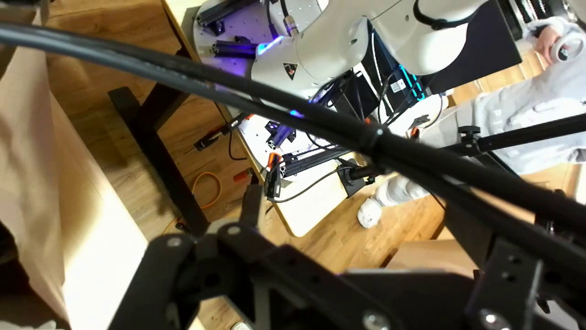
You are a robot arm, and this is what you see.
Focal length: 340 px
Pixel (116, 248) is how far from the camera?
55.1 cm.
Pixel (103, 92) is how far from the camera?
131.2 cm.
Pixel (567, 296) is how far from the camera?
11.4 cm.
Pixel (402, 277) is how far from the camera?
9.5 cm.
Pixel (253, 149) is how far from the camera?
72.5 cm.
